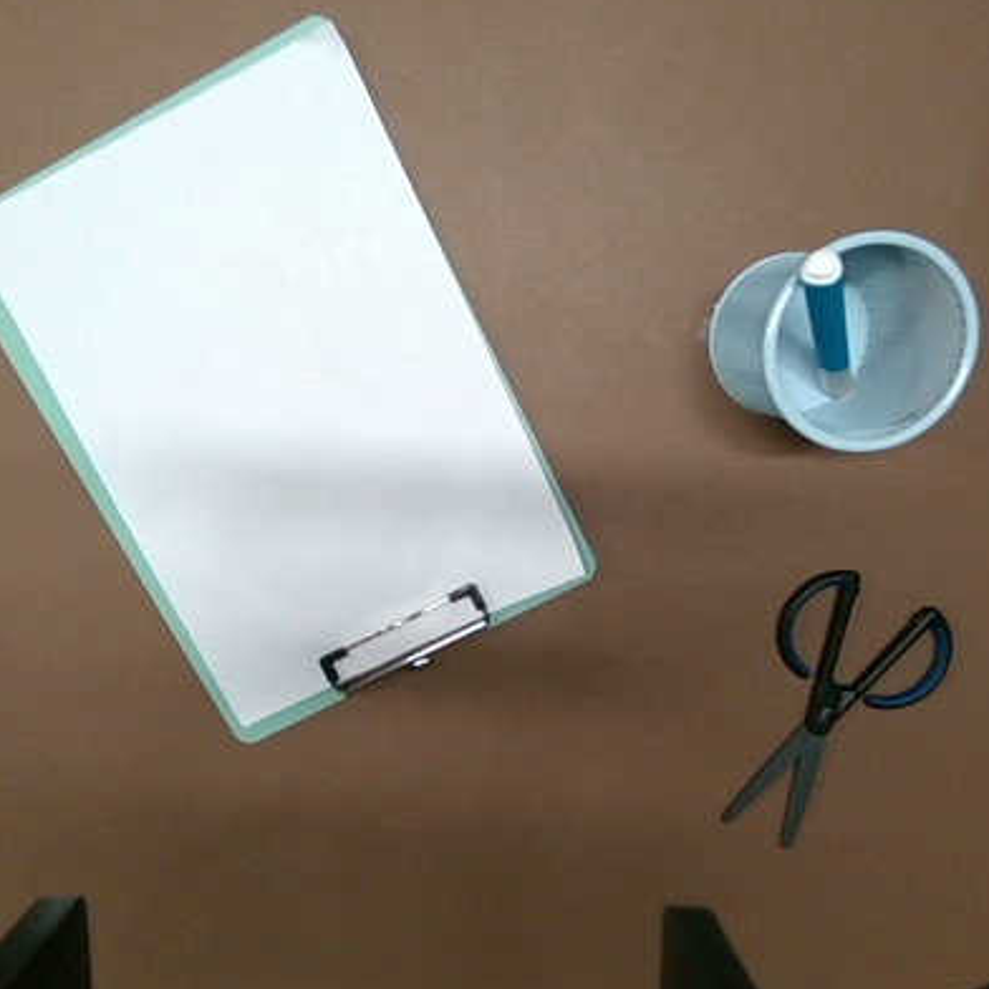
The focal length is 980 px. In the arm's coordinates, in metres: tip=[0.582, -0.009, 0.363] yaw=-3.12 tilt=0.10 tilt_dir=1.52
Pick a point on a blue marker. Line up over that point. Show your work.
Blue marker: at (821, 273)
Going straight down, the gripper lands at: (424, 542)
Offset right in the image ≈ 0.159 m
Offset up in the image ≈ 0.126 m
Image right, in the arm's axes = (cos(yaw), sin(yaw)) = (cos(-3.12), sin(-3.12)) = (-1.000, -0.022)
Image up, in the arm's axes = (-sin(yaw), cos(yaw)) = (0.022, -1.000)
Move = offset right × image right + offset up × image up = 0.159 × (-1.000, -0.022) + 0.126 × (0.022, -1.000) = (-0.156, -0.129) m
New position = tip + move = (0.582, -0.009) + (-0.156, -0.129) = (0.426, -0.138) m
Distance to move = √((-0.156)² + (-0.129)²) = 0.202 m
Lined up to begin with (within 0.02 m)? 0.202 ≥ 0.02, so no
